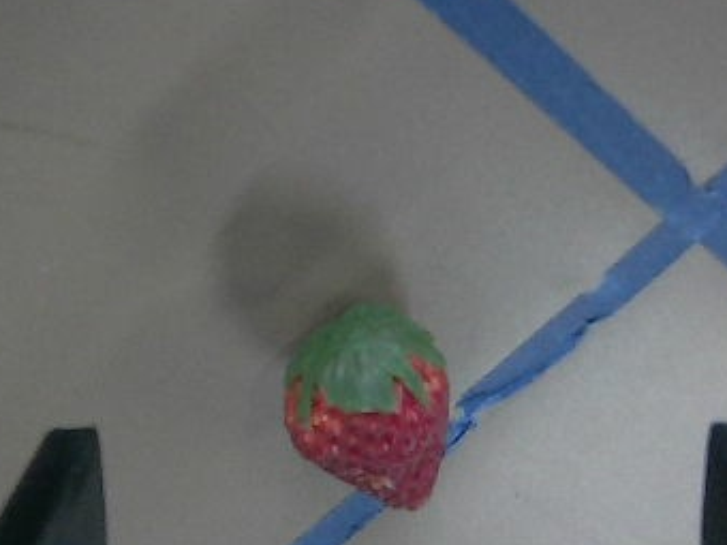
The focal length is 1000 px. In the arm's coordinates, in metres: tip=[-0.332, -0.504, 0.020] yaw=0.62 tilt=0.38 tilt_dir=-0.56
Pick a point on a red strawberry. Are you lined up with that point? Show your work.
Red strawberry: at (364, 381)
Going straight down, the gripper lands at: (381, 386)
Offset right in the image ~ -0.002 m
Offset up in the image ~ 0.000 m
Image right, in the arm's axes = (cos(yaw), sin(yaw)) = (cos(0.62), sin(0.62)) = (0.814, 0.581)
Image up, in the arm's axes = (-sin(yaw), cos(yaw)) = (-0.581, 0.814)
Move = offset right * image right + offset up * image up = -0.002 * (0.814, 0.581) + 0.000 * (-0.581, 0.814) = (-0.002, -0.001) m
Target = tip + move = (-0.332, -0.504) + (-0.002, -0.001) = (-0.334, -0.505) m
Length of the move = sqrt((-0.002)**2 + (-0.001)**2) = 0.002 m
Lined up (within 0.02 m)? 0.002 < 0.02, so yes
